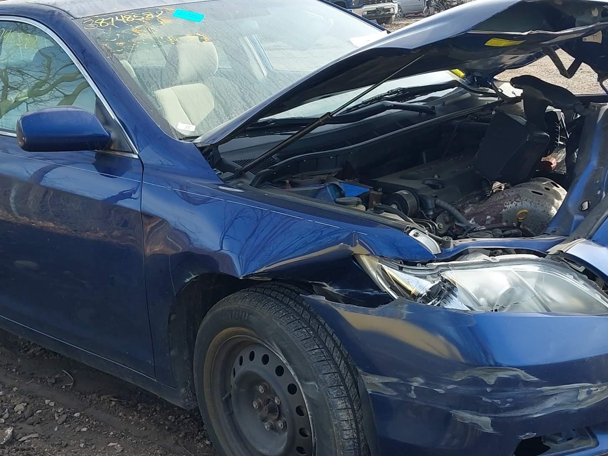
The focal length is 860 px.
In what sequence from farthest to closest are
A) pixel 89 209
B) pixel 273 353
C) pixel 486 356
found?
1. pixel 89 209
2. pixel 273 353
3. pixel 486 356

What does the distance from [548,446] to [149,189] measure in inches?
62.8

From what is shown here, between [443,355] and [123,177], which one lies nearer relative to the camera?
[443,355]

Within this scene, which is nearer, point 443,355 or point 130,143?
point 443,355

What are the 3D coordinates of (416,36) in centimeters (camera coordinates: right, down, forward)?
(36, -61, 277)

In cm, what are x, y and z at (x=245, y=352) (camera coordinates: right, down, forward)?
(-20, 42, 286)

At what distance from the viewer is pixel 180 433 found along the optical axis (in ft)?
11.6

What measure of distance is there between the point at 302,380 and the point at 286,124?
3.84 ft

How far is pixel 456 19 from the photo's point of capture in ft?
8.96

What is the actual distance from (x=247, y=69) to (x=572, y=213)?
5.09ft

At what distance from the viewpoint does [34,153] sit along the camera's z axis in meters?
3.50

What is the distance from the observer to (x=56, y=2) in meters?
3.84

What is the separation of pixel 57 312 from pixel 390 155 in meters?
1.54

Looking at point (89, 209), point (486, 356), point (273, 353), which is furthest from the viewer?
point (89, 209)

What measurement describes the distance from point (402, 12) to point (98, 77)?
34.3 metres

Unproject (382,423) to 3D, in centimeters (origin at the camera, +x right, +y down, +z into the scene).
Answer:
(23, 57, 247)

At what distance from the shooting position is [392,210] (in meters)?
2.92

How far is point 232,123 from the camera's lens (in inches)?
122

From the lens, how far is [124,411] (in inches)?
148

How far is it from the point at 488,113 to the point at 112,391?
2123 millimetres

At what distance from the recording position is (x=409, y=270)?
8.13 ft

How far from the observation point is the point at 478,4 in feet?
9.18

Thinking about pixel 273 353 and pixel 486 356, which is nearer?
pixel 486 356
